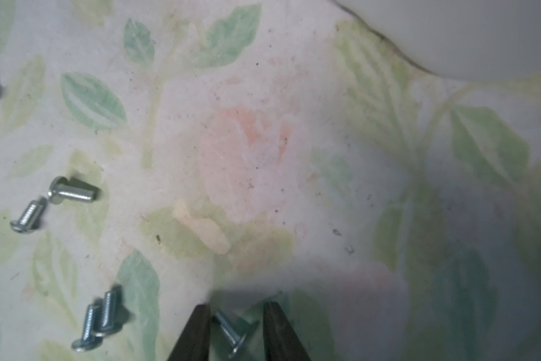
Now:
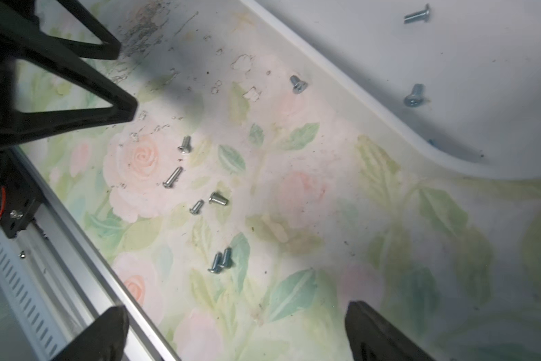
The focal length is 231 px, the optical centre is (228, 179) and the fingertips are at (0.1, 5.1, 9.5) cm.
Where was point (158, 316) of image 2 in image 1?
out of view
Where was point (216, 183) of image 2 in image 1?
[68, 156]
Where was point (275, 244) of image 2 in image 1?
[207, 259]
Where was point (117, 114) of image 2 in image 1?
out of view
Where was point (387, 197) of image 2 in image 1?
[398, 135]
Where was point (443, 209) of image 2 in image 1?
[490, 141]
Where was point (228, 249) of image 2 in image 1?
[114, 288]
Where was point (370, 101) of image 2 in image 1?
out of view
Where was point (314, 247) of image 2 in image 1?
[280, 251]
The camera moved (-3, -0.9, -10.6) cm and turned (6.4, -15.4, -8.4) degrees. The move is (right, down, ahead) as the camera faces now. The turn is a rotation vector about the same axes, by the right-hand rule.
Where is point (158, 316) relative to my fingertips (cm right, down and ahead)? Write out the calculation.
In image 1: out of view, so can't triangulate
Depth by eye ≈ 23.0 cm
Right of the camera ≈ -7.0 cm
Down from the camera ≈ 12.7 cm
Offset = (right, down, depth) - fingertips = (-7.0, 12.7, 23.0) - (0.1, 5.1, 9.5) = (-7.1, 7.6, 13.5) cm
Between the fingers? no
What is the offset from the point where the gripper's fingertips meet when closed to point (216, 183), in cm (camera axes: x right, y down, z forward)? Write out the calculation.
In image 1: (68, 156)
Lens distortion: small
With the camera's turn undone = (68, 156) rotated by (-6.4, 15.4, 8.4) degrees = (150, 167)
Disparity in x = 150 - 216 = -66 px
Pixels from centre = 150 - 228 = -78 px
Depth = (focal length · move right - pixels from centre · move ahead) / disparity = (231 · (-3) - (-78) · (-10.6)) / (-66) = (-693 - 826.8) / (-66) = -1519.8 / (-66) = 23.0 cm
Right of the camera = (x - centre x) · depth / focal length = (216 - 228) · 23.0 / 231 = -1.2 cm
Down from the camera = (y - centre y) · depth / focal length = (183 - 179) · 23.0 / 231 = 0.4 cm
Offset = (right, down, depth) - fingertips = (-1.2, 0.4, 23.0) - (0.1, 5.1, 9.5) = (-1.3, -4.7, 13.5) cm
Between the fingers? no
